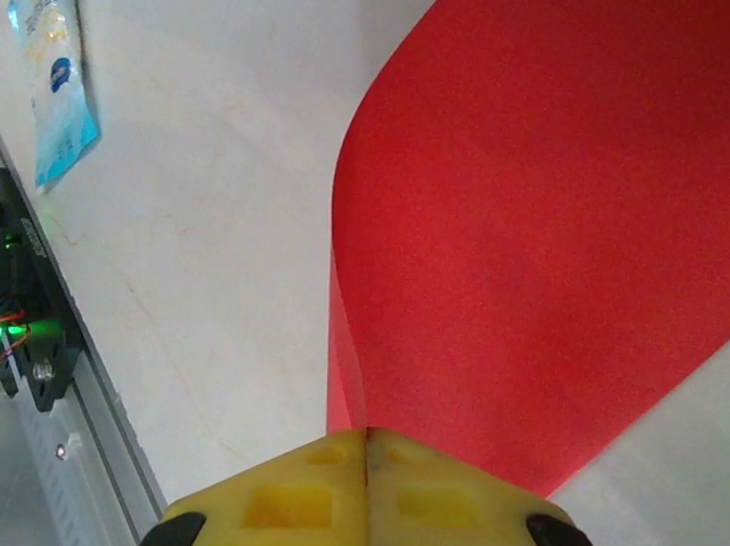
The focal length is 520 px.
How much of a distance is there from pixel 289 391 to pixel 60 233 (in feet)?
0.764

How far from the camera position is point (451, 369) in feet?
0.461

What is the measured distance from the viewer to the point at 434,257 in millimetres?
143

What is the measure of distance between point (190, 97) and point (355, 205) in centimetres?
11.6

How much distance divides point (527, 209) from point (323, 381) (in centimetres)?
8.9

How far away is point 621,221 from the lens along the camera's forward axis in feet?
0.368

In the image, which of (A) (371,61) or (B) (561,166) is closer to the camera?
(B) (561,166)

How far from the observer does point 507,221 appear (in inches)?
5.08

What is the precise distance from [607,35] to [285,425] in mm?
153

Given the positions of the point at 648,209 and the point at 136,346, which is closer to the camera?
the point at 648,209

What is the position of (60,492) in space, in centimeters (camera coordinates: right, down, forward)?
(-19.4, 14.0, 32.8)

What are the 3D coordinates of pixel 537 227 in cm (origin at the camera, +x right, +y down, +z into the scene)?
(4.1, -1.1, 12.4)

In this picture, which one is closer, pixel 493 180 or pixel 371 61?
pixel 493 180

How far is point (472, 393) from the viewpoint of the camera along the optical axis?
0.448 ft

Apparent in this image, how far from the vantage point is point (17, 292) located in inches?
13.47

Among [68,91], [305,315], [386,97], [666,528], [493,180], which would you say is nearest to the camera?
[666,528]

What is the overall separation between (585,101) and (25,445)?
426 millimetres

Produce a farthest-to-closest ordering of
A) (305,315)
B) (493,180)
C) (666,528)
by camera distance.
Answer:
1. (305,315)
2. (493,180)
3. (666,528)

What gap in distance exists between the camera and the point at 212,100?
21.8 cm

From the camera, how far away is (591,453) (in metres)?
0.118

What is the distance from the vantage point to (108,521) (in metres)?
0.284

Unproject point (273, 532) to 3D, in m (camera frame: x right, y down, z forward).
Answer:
(-0.011, 0.030, 0.060)

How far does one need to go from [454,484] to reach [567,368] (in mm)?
60
